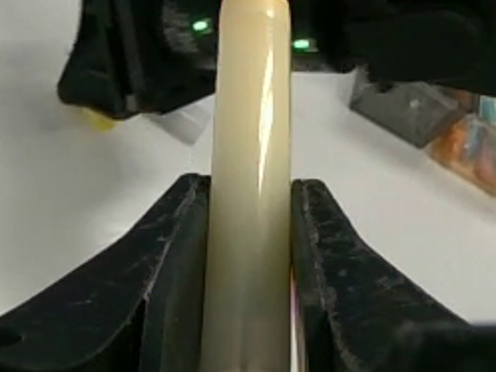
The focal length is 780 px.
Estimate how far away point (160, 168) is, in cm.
50.0
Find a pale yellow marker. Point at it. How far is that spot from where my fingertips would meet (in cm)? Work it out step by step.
Where the fingertips would meet: at (251, 192), depth ≈ 14.9 cm
Pale yellow marker: at (248, 243), depth ≈ 12.4 cm
Ahead = object depth - fingertip depth = 12.4 - 14.9 = -2.5 cm
Right of the fingertips ≈ 0.0 cm
Down from the fingertips ≈ 0.5 cm
Distance = √(ahead² + right² + down²) = √((-2.5)² + 0.0² + 0.5²) = 2.5 cm
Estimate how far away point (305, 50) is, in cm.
34.1
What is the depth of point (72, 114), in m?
0.49
